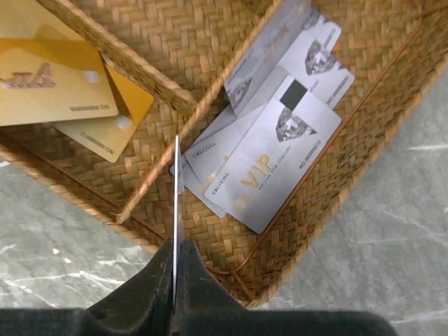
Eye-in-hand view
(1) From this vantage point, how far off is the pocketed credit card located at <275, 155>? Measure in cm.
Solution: Roughly 26.5 centimeters from the viewpoint.
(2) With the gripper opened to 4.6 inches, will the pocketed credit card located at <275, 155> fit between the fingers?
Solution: Yep.
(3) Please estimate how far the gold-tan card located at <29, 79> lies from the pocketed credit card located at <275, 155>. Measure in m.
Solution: Approximately 0.167 meters.
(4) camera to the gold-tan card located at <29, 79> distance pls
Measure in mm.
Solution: Somewhere near 210 millimeters.
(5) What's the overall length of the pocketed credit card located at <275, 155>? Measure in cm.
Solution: I'd guess 10.4 centimeters.
